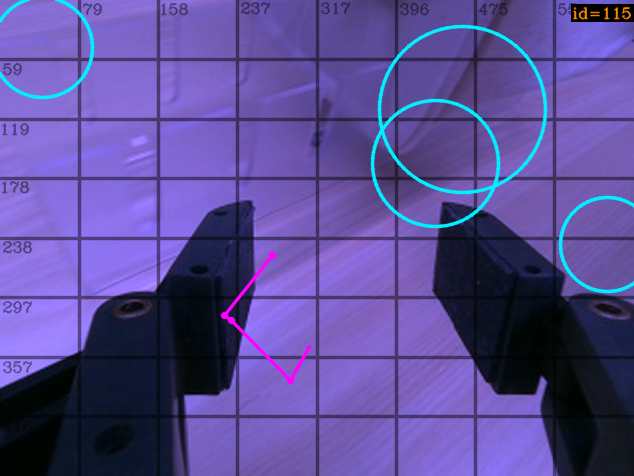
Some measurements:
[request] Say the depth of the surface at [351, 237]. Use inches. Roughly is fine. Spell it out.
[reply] Eight inches.
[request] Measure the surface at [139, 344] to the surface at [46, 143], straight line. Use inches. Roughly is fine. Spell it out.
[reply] Six inches.
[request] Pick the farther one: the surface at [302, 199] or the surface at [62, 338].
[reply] The surface at [302, 199].
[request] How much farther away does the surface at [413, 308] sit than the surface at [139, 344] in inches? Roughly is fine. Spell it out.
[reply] Five inches.
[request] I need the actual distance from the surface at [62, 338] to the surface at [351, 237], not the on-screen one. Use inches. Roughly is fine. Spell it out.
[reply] Five inches.
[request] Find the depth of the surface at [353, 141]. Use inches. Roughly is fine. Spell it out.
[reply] Eight inches.
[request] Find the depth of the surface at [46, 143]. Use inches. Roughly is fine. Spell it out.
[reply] Seven inches.
